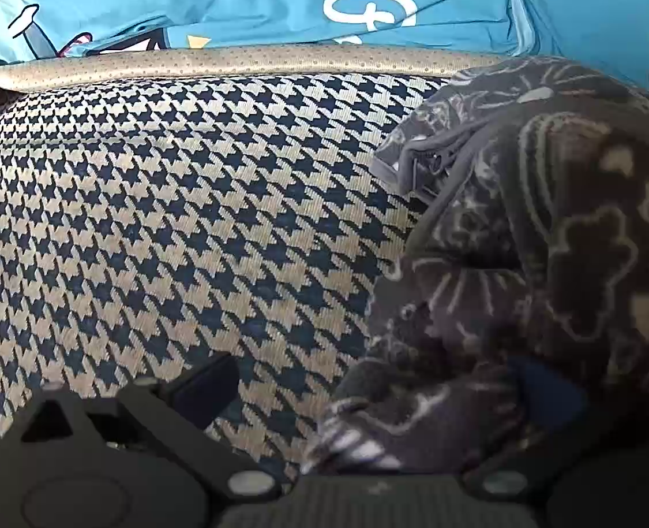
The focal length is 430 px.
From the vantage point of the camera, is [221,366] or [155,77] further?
[155,77]

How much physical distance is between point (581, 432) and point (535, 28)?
346 mm

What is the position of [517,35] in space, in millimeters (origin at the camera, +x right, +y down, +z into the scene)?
(157, -193, 296)

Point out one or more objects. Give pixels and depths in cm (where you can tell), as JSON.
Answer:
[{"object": "dark grey fleece garment", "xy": [588, 227]}, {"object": "houndstooth bed cover", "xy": [156, 215], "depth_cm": 25.7}]

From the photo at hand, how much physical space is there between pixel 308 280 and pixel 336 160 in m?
0.087

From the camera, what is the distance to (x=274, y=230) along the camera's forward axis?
0.242 m

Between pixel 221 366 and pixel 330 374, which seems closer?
pixel 221 366

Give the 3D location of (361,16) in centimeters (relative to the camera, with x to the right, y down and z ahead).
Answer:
(2.7, -20.8, 31.8)

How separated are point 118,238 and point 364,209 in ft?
0.508

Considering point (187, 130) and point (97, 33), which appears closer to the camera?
point (187, 130)

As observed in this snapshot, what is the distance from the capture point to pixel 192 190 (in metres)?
0.265

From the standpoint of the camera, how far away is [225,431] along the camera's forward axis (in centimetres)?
18.1

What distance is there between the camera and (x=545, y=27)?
0.944ft

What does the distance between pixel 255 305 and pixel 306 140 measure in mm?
122

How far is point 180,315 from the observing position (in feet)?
0.715

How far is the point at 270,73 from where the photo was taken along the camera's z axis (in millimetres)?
339

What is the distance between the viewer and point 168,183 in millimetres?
271

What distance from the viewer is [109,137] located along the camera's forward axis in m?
0.306
